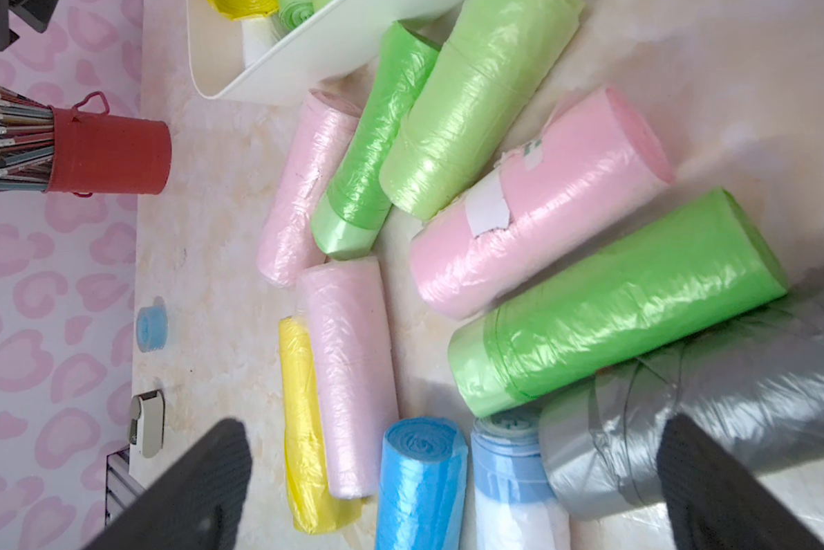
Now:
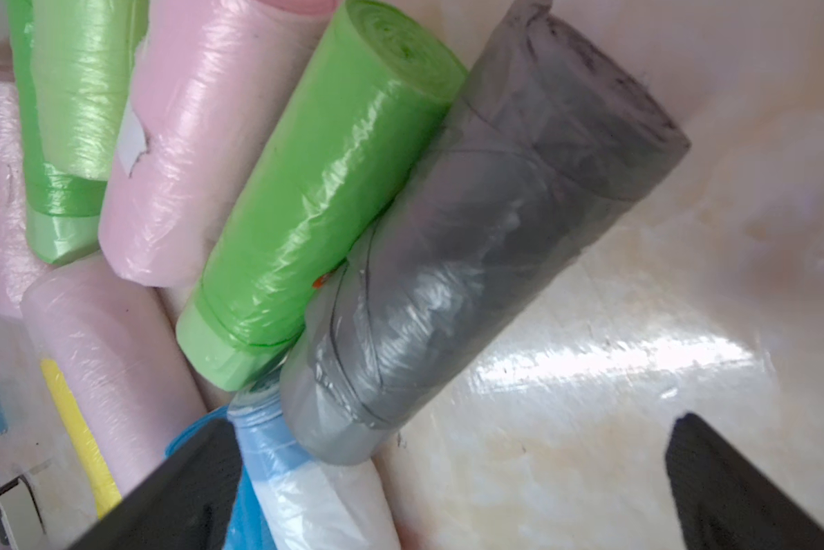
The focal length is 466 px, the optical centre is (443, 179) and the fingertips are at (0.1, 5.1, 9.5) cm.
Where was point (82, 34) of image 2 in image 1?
[450, 118]
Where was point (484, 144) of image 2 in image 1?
out of view
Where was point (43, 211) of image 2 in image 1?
[338, 214]
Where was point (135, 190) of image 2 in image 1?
[473, 246]
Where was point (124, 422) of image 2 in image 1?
[353, 400]
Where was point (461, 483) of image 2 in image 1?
out of view
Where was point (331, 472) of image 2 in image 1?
[554, 518]
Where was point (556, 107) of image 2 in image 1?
out of view
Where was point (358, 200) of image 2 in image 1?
[679, 329]
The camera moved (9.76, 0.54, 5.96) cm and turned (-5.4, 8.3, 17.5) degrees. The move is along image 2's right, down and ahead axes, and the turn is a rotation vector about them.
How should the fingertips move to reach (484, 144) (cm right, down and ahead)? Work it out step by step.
Same point in image 1: out of view, so can't triangulate
Depth ≈ 10.6 cm
Right of the camera = (x - centre x) · depth / focal length = (484 - 443) · 10.6 / 466 = 0.9 cm
Down from the camera = (y - centre y) · depth / focal length = (144 - 179) · 10.6 / 466 = -0.8 cm
Offset = (right, down, depth) - fingertips = (0.9, -0.8, 10.6) - (0.1, 5.1, 9.5) = (0.8, -5.9, 1.1) cm
Would the fingertips close on that exact spot? no
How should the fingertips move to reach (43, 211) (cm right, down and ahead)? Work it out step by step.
Same point in image 1: (338, 214)
Lens distortion: small
With the camera's turn undone = (338, 214) rotated by (5.4, -8.3, -17.5) degrees = (276, 213)
Shift in x = 276 - 43 = 233 px
Pixels from centre = 276 - 443 = -167 px
Depth = (focal length · move right - pixels from centre · move ahead) / shift = (466 · 9.76 - (-167) · 5.96) / 233 = (4548.16 - (-995.32)) / 233 = 5543.48 / 233 = 23.8 cm
Right of the camera ≈ -20.5 cm
Down from the camera ≈ 1.5 cm
Offset = (right, down, depth) - fingertips = (-20.5, 1.5, 23.8) - (0.1, 5.1, 9.5) = (-20.6, -3.6, 14.3) cm
Would the fingertips close on that exact spot? no
